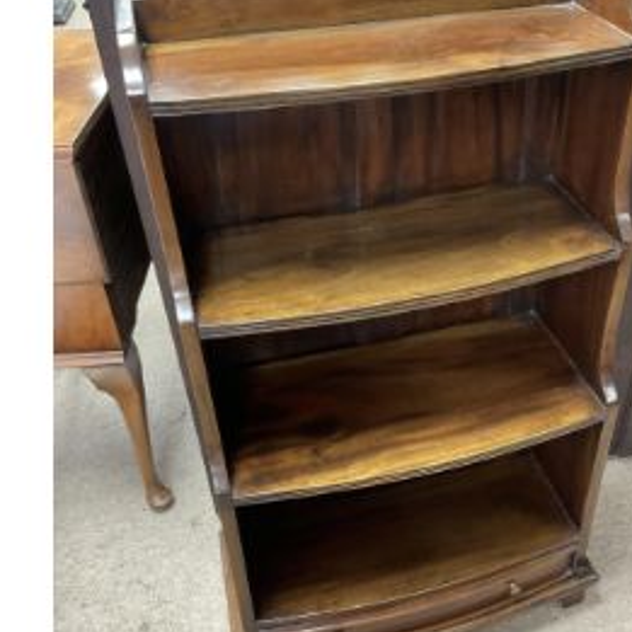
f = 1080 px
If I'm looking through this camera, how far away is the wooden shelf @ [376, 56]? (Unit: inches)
45.1 in.
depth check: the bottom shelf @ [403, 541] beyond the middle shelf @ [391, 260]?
Yes.
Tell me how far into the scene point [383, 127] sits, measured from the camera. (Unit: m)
1.385 m.
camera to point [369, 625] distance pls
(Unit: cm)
156.3 cm.
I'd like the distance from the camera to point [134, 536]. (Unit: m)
1.893 m.
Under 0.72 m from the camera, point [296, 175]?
No.
